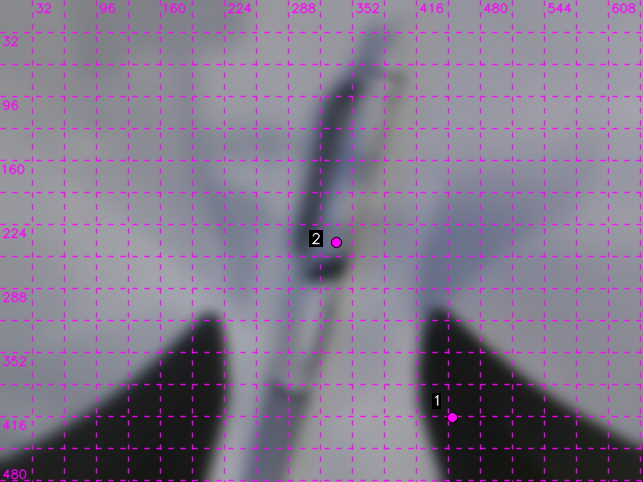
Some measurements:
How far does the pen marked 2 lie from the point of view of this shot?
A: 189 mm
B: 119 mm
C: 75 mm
B: 119 mm
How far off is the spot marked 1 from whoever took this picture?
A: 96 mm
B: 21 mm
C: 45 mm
A: 96 mm
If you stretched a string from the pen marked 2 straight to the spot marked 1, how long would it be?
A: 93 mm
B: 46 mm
B: 46 mm
